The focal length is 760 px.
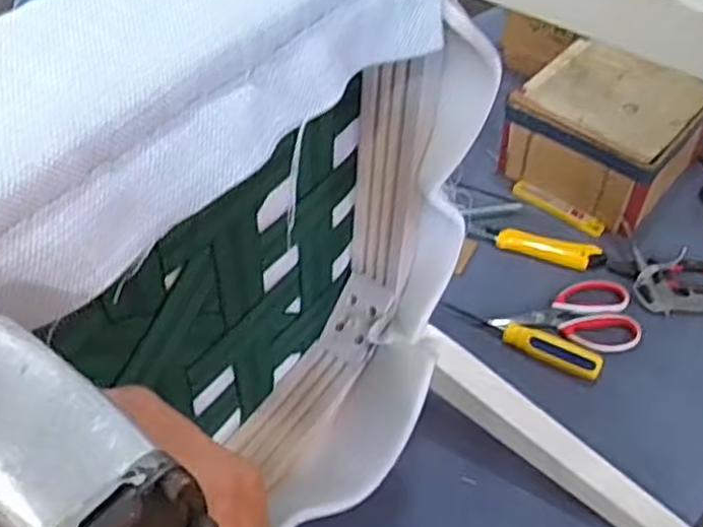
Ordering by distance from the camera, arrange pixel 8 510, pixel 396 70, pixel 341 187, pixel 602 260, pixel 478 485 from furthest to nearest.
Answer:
pixel 602 260 > pixel 478 485 > pixel 341 187 > pixel 396 70 > pixel 8 510

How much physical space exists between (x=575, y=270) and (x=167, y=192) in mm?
705

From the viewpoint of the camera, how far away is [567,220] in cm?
102.3

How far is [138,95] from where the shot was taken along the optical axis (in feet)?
1.065

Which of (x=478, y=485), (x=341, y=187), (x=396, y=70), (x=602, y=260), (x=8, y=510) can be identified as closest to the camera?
(x=8, y=510)

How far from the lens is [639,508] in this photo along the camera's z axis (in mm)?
695

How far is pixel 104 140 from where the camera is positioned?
0.318 m

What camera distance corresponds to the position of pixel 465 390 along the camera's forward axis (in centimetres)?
75.6

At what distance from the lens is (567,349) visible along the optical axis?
83.6 cm

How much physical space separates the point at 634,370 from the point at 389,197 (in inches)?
15.48

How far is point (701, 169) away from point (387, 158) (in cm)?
66.0

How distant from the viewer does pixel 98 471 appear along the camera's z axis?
0.208 metres

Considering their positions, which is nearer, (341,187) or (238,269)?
(238,269)

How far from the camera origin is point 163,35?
0.344m

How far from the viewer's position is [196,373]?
597 millimetres

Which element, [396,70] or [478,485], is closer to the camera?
[396,70]

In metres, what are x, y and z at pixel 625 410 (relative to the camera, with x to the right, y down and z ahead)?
(0.300, 0.162, 0.814)

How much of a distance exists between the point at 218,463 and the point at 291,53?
0.211 meters

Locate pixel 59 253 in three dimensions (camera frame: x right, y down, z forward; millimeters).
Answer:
(-117, -4, 316)

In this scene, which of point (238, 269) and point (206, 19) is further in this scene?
point (238, 269)

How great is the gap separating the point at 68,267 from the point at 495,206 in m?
0.772

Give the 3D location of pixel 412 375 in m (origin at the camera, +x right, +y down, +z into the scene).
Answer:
(0.056, 0.102, 0.691)

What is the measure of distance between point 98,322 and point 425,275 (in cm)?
32.0
